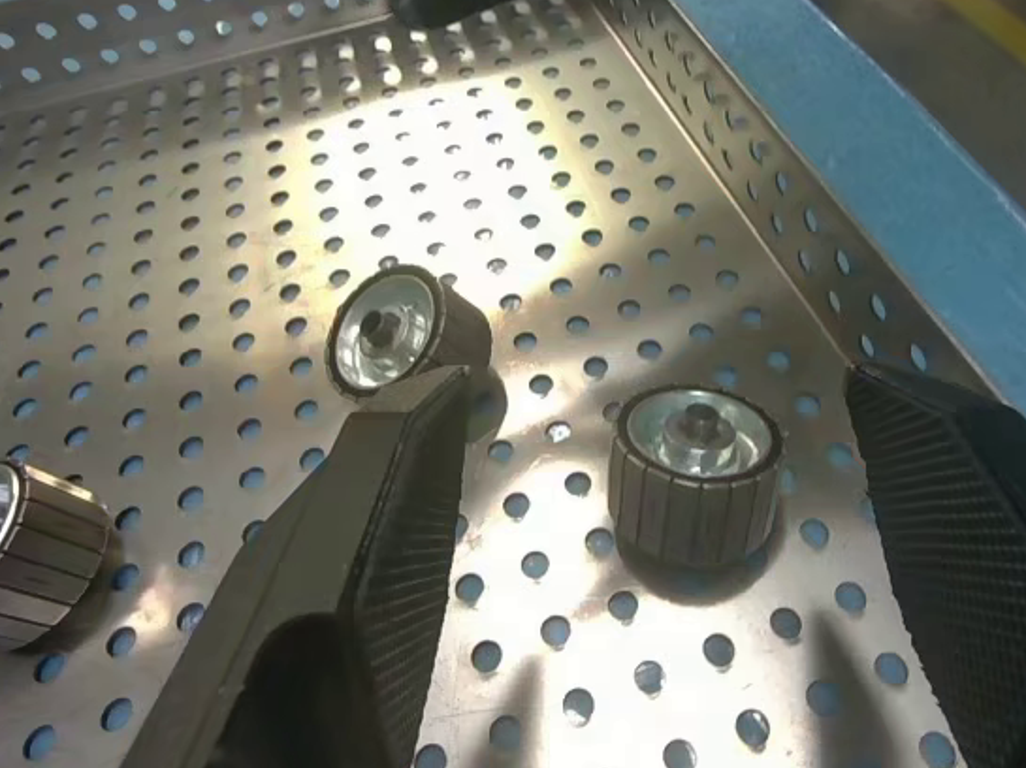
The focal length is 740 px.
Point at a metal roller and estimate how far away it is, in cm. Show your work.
Location: (42, 528)
Edge pixels: (43, 471), (43, 635)
Apparent span = 635 - 471 = 164 px
True span ~ 3.3 cm
Distance from the camera = focal length * true span / apparent span = 740 * 3.3 / 164 = 14.9 cm
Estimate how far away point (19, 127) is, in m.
0.257
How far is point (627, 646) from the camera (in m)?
0.142
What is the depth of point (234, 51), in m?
0.273
